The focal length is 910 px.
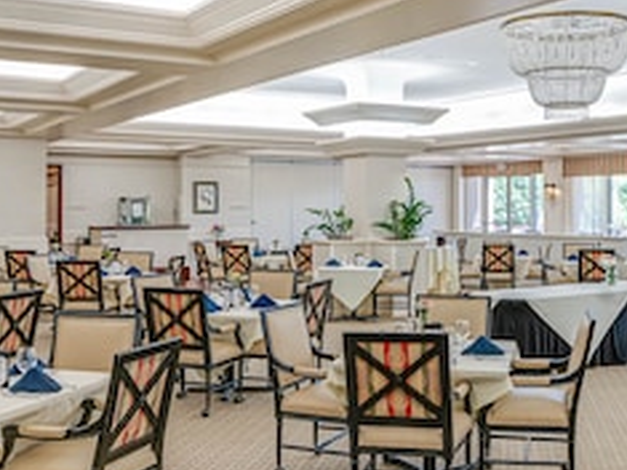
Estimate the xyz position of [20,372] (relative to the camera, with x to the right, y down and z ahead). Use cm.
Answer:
(-130, 61, 425)

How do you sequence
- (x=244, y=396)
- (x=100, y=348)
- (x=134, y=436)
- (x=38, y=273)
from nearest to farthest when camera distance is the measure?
1. (x=134, y=436)
2. (x=100, y=348)
3. (x=244, y=396)
4. (x=38, y=273)

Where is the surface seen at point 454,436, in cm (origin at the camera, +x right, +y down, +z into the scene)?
(68, 95, 427)

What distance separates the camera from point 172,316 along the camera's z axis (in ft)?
22.4

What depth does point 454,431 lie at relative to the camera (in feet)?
14.0

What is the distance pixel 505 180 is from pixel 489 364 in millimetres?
17110

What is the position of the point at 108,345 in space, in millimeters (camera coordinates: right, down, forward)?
(-1062, 578, 4912)

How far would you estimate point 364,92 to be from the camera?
34.6 ft

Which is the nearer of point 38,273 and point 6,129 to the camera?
point 38,273

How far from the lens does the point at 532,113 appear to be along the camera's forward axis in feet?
41.3

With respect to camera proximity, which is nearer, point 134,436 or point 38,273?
point 134,436

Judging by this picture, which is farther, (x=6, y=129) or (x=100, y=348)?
(x=6, y=129)

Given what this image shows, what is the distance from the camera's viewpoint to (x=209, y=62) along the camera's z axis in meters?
7.16

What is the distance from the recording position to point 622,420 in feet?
20.3

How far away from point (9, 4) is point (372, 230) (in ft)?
20.1

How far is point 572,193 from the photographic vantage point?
62.3 feet

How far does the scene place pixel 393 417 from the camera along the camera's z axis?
4310 millimetres

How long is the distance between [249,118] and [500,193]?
943cm

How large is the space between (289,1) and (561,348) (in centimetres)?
404

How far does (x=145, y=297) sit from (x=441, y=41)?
383cm

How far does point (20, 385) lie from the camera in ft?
13.2

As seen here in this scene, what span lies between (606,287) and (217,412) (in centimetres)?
394

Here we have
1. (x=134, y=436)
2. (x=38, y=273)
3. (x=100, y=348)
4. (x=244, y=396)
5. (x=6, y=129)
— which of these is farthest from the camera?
(x=6, y=129)
